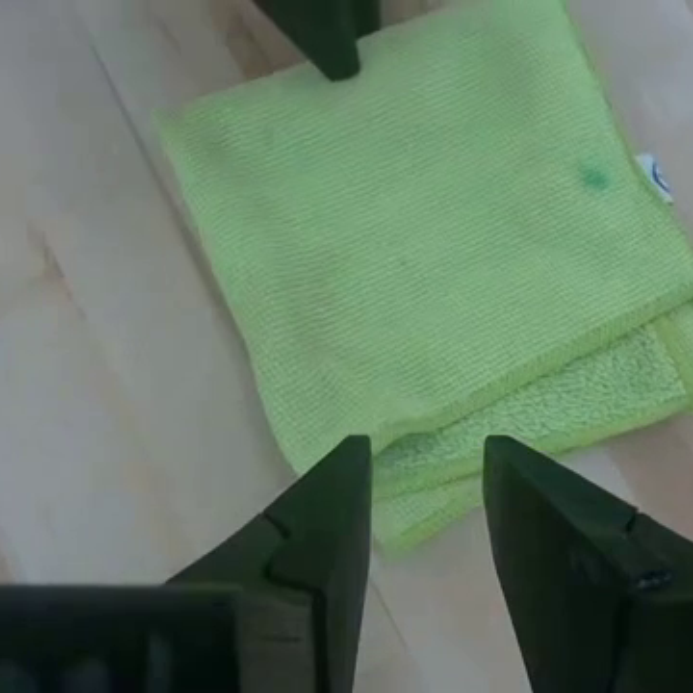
1. fingers -> the small white tag: lateral, vertical, depth? Round it.
The fingertips need to go 9 centimeters right, 4 centimeters up and 14 centimeters forward.
2. Relative to the gripper, how far over to the left or right is the green towel at pixel column 470, row 297? Round it.
2 centimeters right or so.
3. Along the approach direction, how far is the green towel at pixel column 470, row 297 past the fingertips? Round it.
10 centimeters or so.
